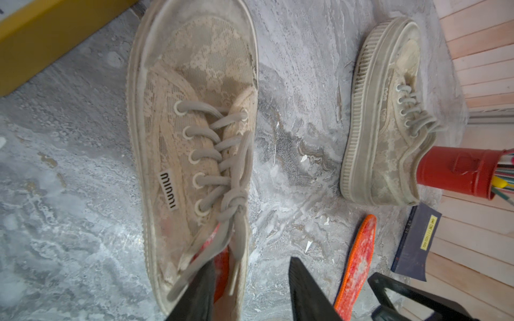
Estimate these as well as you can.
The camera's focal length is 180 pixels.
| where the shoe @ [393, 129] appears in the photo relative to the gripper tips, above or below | Above. |
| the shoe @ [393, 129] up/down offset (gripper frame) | Up: 20 mm. |
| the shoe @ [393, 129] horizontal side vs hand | Right. |
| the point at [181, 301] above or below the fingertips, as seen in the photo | Below. |
